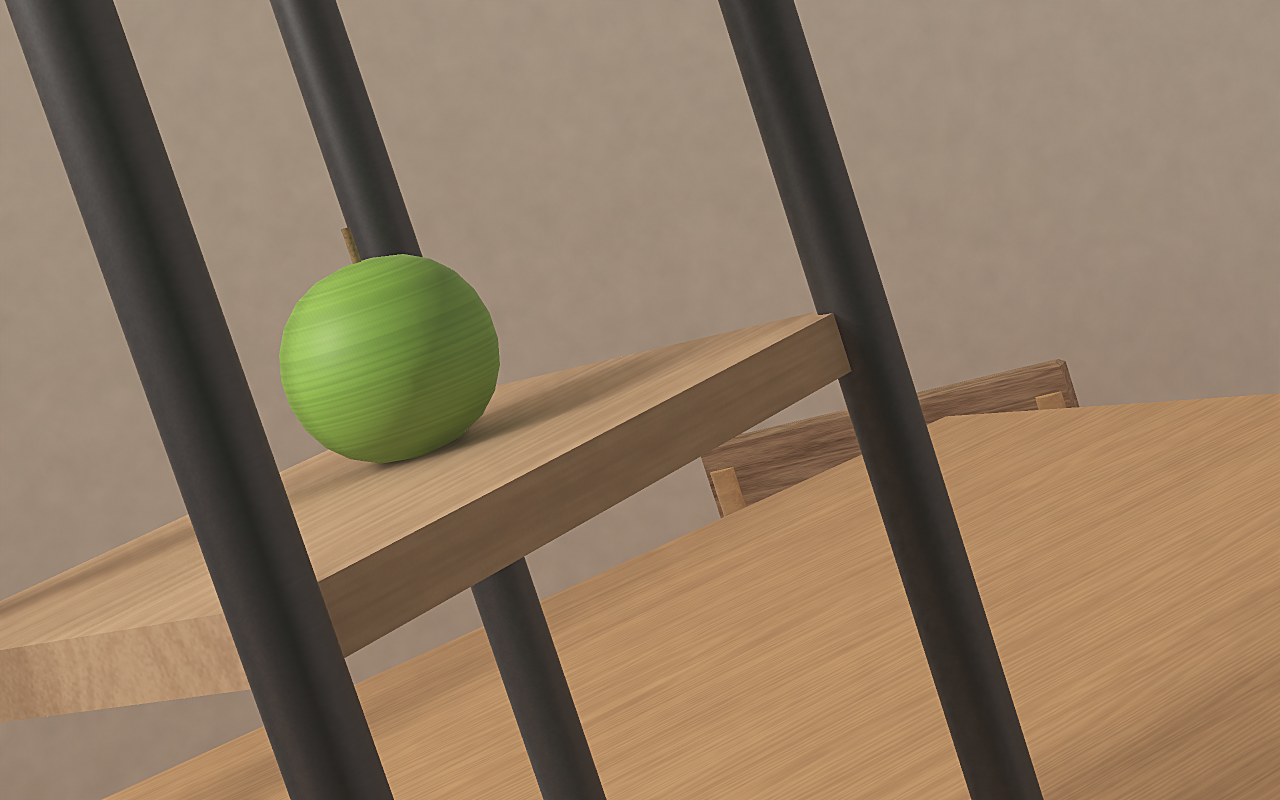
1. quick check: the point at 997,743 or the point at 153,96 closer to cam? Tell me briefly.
That would be the point at 997,743.
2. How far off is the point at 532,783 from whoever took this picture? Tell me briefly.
Its depth is about 118.1 centimeters.
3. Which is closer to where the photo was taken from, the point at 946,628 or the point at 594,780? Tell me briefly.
the point at 946,628
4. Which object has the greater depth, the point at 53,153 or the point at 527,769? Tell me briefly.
The point at 53,153 is deeper.
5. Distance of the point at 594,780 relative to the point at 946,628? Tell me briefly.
16.9 centimeters
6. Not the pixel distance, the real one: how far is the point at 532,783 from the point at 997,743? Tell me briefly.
I get 52.1 centimeters.
